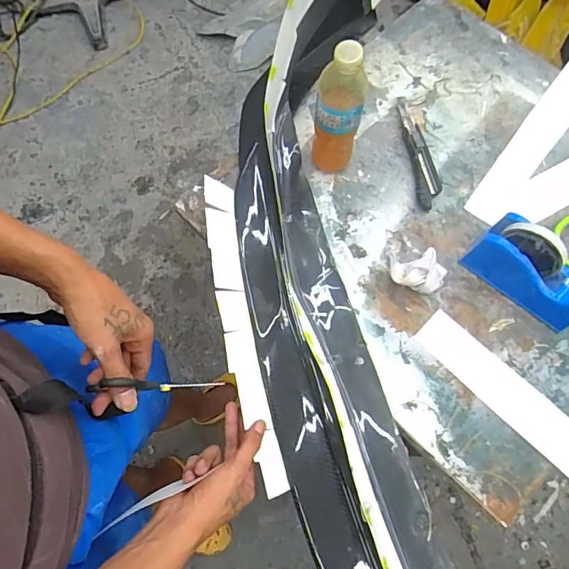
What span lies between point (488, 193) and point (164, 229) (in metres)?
1.092

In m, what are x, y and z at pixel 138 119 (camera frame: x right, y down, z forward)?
(-0.546, -0.616, 1.693)

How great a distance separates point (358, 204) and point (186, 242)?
0.914m

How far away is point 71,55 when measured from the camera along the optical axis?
1.803m

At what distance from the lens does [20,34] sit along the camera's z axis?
1805 millimetres

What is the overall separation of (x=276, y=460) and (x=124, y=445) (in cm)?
18.2

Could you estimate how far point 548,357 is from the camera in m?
0.600

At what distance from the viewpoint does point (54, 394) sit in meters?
0.359

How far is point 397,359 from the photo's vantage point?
605 mm

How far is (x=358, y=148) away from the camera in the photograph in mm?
716

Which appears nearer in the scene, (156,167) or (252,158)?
(252,158)

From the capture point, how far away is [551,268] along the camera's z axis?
1.864 feet

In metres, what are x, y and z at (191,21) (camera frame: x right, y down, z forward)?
(-0.375, -1.062, 1.825)

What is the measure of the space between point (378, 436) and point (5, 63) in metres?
2.030

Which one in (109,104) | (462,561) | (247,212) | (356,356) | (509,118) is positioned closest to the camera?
(356,356)

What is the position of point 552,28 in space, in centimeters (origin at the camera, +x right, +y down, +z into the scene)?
(78.6, -75.2, 132.6)

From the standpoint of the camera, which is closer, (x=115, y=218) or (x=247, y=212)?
(x=247, y=212)

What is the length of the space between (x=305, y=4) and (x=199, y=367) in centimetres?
100.3

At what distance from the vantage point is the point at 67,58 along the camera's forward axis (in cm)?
180.0

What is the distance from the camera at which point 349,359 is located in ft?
1.868

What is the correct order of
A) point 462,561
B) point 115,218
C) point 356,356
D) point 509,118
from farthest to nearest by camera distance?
point 115,218 > point 462,561 > point 509,118 > point 356,356

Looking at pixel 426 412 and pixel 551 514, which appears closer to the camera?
pixel 426 412

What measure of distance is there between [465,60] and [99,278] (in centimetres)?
71.4
